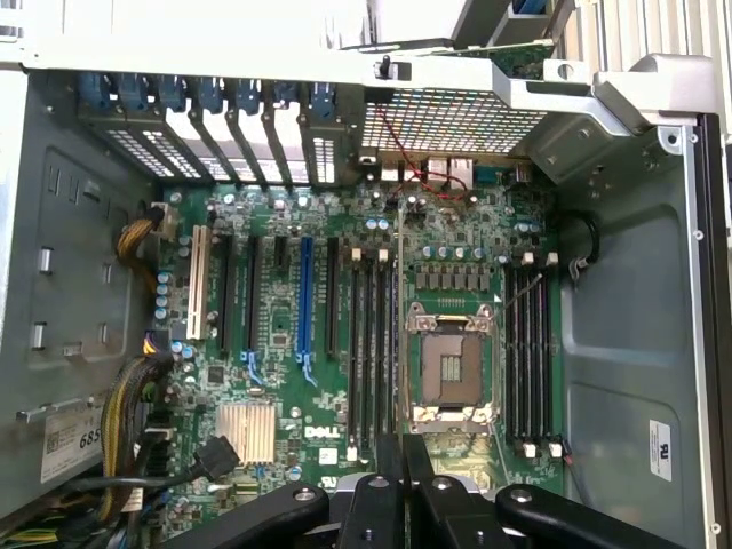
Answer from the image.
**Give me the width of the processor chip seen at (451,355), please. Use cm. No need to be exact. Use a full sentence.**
To grasp the processor chip seen at (451,355), the gripper must open about 5 cm.

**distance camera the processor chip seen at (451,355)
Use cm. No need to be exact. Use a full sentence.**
The range from the camera to the processor chip seen at (451,355) is 36 cm.

